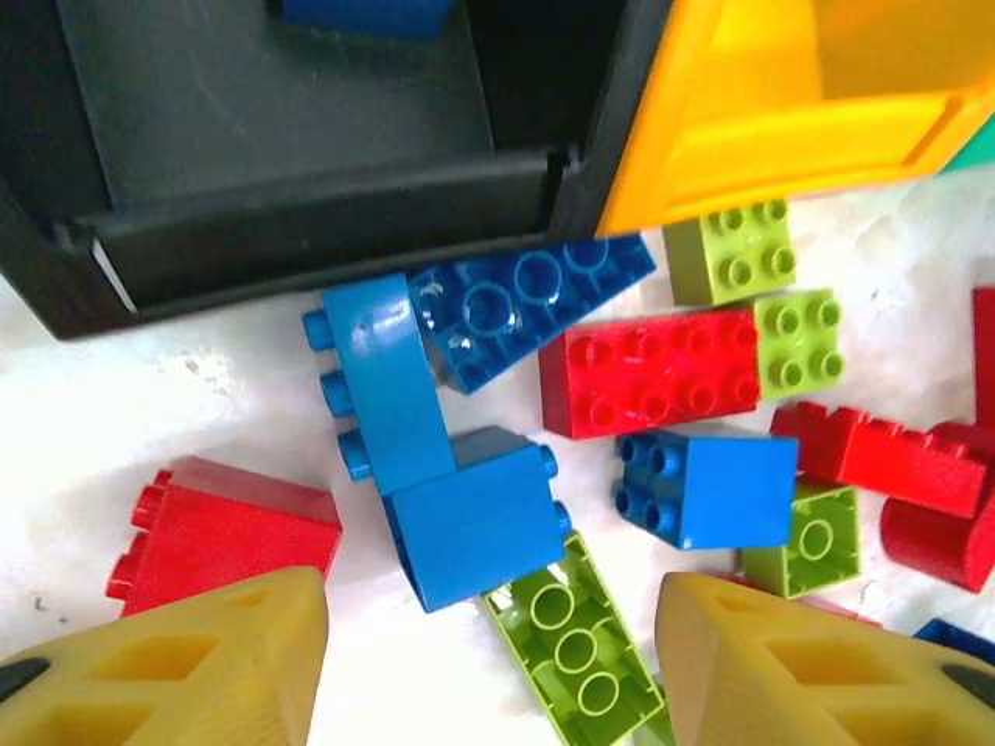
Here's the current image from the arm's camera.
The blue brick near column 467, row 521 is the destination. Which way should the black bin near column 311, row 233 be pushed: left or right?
Right
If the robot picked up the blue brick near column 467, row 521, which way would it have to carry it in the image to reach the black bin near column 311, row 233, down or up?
Up
